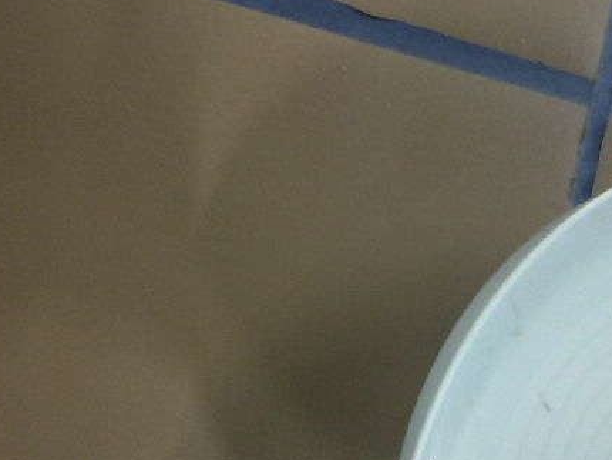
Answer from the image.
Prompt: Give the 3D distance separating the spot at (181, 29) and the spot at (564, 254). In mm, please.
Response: 124

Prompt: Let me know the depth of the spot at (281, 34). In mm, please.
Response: 195

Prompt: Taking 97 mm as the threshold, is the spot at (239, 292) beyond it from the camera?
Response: yes

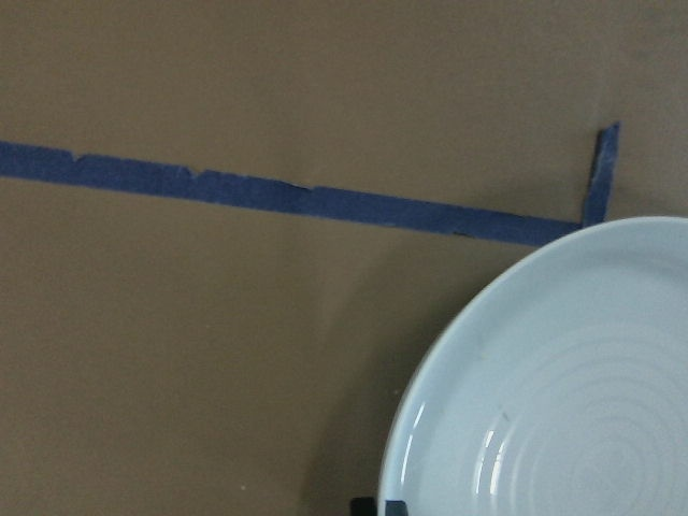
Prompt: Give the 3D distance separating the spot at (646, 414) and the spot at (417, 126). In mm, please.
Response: 126

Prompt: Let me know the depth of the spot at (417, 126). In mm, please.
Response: 161

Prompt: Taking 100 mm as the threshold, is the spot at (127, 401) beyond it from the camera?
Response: yes

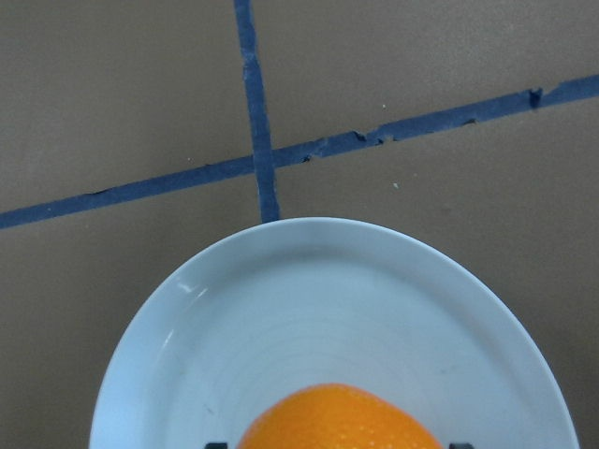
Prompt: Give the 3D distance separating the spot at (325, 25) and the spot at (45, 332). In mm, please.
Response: 217

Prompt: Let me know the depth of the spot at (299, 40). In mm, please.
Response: 228

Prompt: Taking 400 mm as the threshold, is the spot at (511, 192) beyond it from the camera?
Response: no

